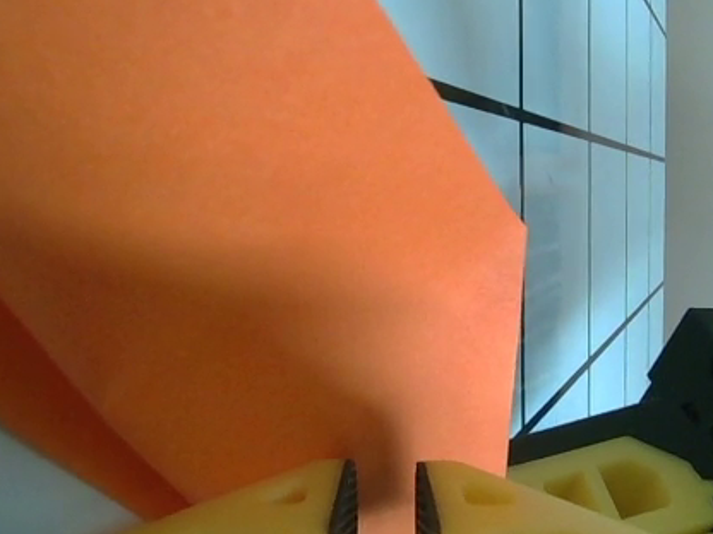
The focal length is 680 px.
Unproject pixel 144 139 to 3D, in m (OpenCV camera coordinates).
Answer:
(-0.021, -0.013, 0.068)

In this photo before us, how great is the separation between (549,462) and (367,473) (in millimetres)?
48

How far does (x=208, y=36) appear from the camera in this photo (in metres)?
0.068

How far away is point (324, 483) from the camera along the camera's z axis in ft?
0.270

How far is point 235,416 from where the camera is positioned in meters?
0.082

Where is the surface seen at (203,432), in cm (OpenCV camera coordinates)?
(-1.8, 1.9, 8.1)

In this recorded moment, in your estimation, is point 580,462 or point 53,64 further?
point 580,462

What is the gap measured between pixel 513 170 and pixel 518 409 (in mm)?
74

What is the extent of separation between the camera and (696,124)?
585 millimetres

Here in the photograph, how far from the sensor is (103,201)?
68mm

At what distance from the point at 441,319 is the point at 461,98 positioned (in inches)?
3.47

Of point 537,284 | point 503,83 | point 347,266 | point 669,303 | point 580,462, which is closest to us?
point 347,266

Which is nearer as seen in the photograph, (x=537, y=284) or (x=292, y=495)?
(x=292, y=495)

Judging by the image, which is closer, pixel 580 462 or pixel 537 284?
pixel 580 462

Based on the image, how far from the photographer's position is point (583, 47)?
0.905 ft

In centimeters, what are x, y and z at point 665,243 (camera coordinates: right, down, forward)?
(28.1, -2.1, 60.5)

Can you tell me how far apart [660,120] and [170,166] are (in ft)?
1.690

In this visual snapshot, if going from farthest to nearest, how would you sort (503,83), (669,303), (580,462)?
(669,303), (503,83), (580,462)

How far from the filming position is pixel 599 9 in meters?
0.302

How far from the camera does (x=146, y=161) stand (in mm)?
68

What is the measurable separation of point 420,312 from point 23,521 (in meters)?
0.051

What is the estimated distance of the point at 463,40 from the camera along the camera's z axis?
16.4 cm
